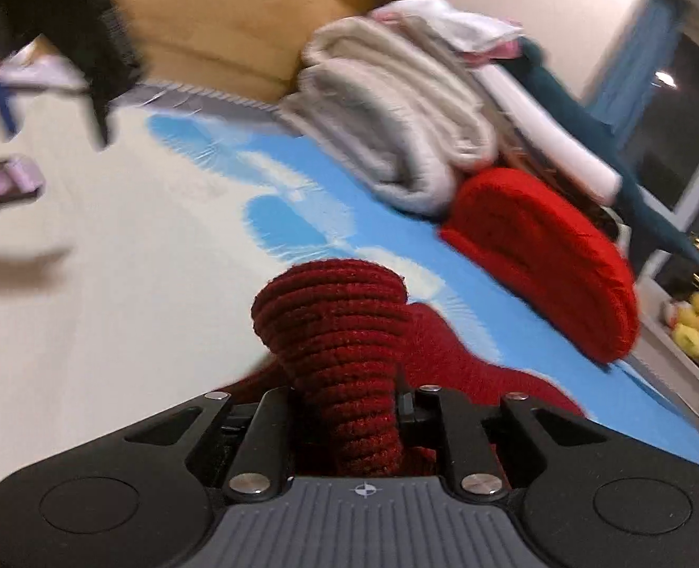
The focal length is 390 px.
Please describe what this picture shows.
A black gripper holds a bunched-up part of a dark red ribbed fabric item above a bed with a blue and white patterned sheet, with folded blankets and a bright red cushion-like object in the background.
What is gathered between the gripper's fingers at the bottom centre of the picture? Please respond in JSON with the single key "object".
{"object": "dark red ribbed knitted fabric"}
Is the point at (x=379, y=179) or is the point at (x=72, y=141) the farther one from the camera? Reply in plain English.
Of the pair the point at (x=379, y=179) and the point at (x=72, y=141), the one farther out is the point at (x=379, y=179).
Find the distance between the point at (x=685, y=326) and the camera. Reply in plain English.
Along the camera's viewing axis, the point at (x=685, y=326) is 117.9 centimetres out.
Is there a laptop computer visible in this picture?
No, there is not.
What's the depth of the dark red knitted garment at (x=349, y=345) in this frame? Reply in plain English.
The distance between the lens and the dark red knitted garment at (x=349, y=345) is 9.2 centimetres.
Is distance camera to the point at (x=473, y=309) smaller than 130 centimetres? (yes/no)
Yes.
